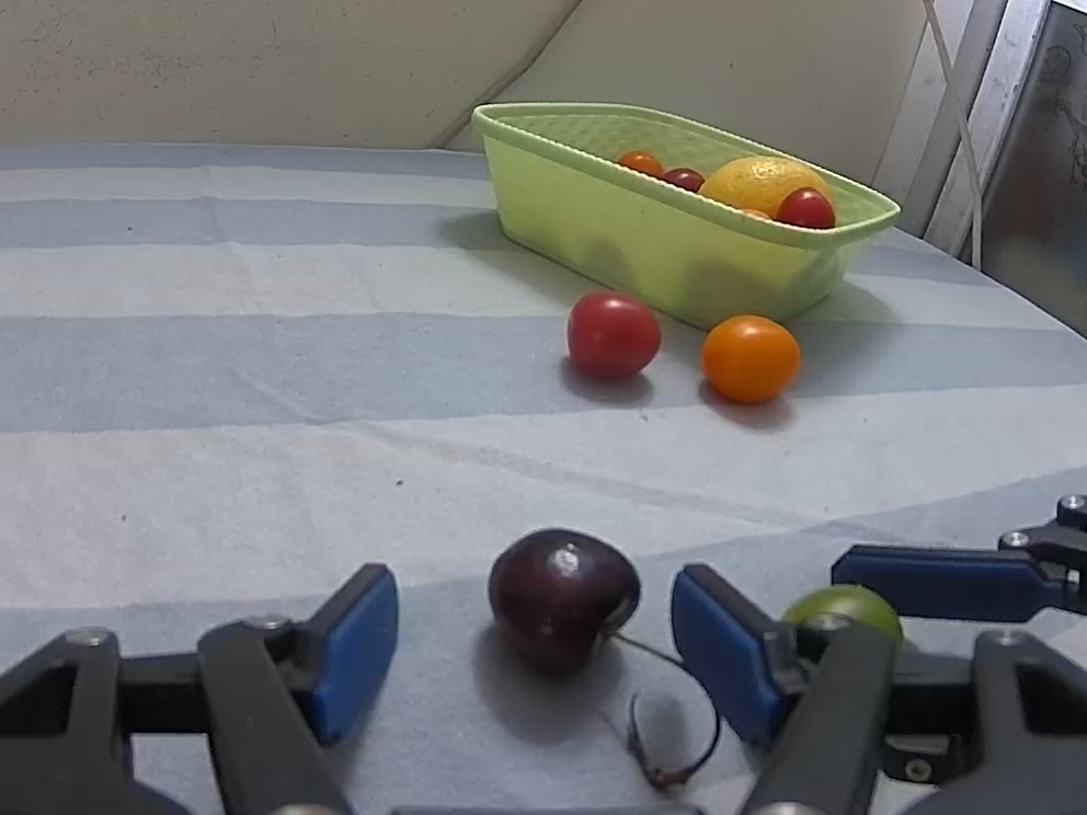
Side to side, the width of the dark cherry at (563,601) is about 0.026m.
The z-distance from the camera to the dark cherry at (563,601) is 0.147m.
